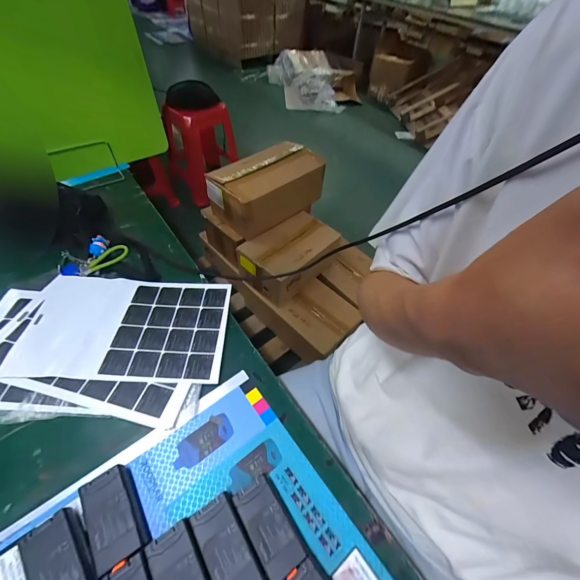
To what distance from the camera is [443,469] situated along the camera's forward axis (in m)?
0.287

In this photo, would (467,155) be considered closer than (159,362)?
Yes

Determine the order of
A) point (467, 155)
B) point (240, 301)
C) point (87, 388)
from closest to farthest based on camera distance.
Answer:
point (467, 155) < point (87, 388) < point (240, 301)

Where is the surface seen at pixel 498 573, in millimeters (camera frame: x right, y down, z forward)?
(235, 321, 329)

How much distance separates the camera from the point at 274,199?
1.027 meters

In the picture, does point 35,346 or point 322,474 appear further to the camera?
point 35,346

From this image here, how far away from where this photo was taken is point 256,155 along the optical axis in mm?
1064

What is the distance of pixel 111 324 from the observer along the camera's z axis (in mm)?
466

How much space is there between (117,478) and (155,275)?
32.0 cm

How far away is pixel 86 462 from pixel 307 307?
796 mm

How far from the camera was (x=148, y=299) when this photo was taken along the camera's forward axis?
50.1 centimetres

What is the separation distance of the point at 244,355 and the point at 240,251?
628mm

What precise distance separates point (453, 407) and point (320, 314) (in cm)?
78.2

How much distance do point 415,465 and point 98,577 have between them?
33.1 cm

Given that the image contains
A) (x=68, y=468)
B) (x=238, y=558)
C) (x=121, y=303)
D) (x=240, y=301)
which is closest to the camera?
(x=238, y=558)

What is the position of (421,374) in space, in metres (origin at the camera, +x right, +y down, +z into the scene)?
(0.145, 0.093, 0.320)

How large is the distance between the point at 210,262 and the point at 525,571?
4.187ft

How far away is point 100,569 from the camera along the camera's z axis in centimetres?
28.1

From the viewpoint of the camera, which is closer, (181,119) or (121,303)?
(121,303)

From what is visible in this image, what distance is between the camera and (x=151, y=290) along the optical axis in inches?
20.22

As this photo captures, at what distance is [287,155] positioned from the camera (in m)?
1.097

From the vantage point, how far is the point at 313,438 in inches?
15.22

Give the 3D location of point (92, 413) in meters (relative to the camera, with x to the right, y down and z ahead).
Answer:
(-0.260, 0.163, 0.383)
